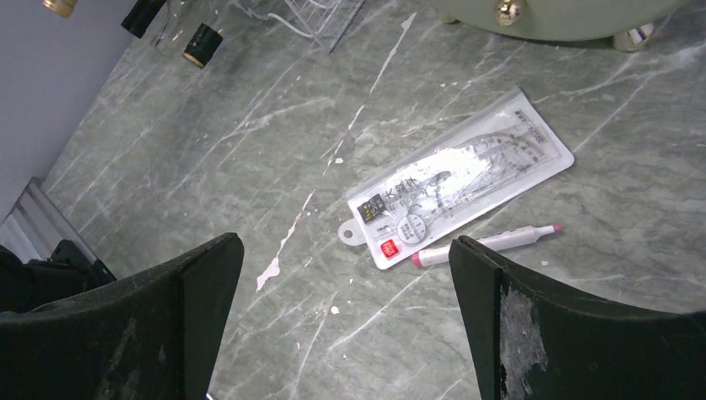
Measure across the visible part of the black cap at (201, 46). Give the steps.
Actual size ≈ 4.5 cm
Opposite edges: (192, 61), (212, 30)
Apparent size = √((212 - 192)² + (61 - 30)²) = 37 px
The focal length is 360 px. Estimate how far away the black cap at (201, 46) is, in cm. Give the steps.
Depth = focal length × actual size / apparent size = 360 × 4.5 / 37 = 43.8 cm
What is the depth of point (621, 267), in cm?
23.8
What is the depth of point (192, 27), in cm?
54.2
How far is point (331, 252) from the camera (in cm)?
33.3
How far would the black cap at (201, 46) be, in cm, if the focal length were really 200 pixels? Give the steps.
Depth = focal length × actual size / apparent size = 200 × 4.5 / 37 = 24.3 cm
